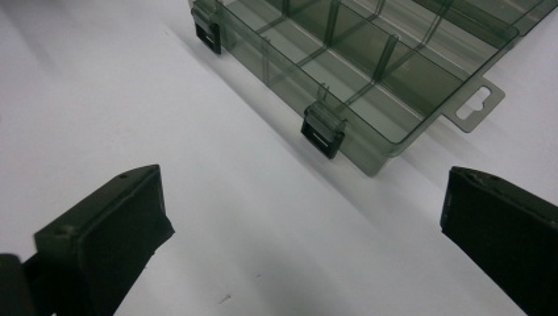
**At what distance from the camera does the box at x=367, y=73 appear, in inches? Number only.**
8.2

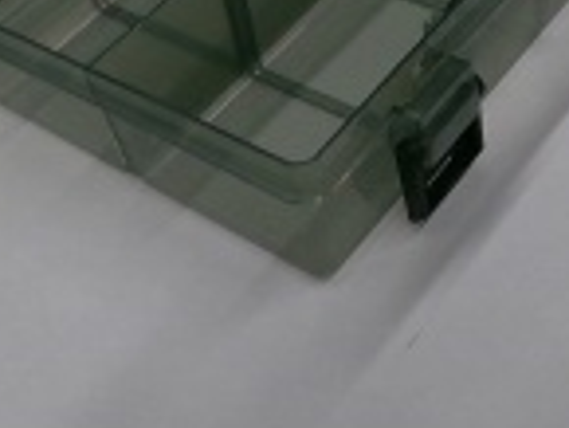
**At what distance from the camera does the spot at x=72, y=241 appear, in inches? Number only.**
8.7

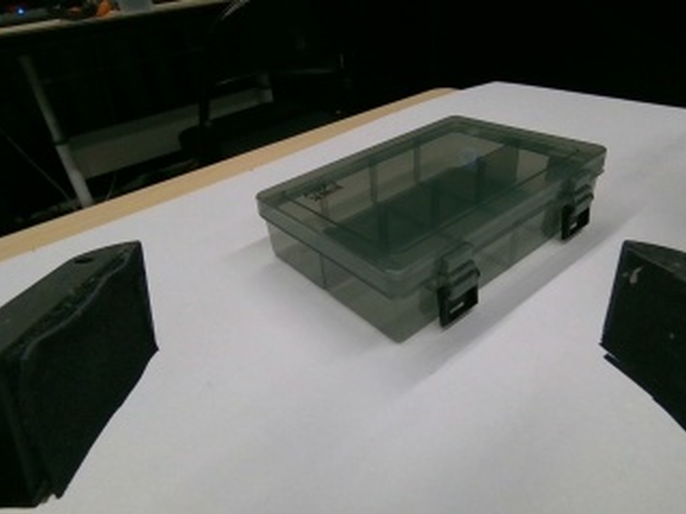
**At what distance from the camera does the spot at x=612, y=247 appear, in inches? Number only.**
11.8

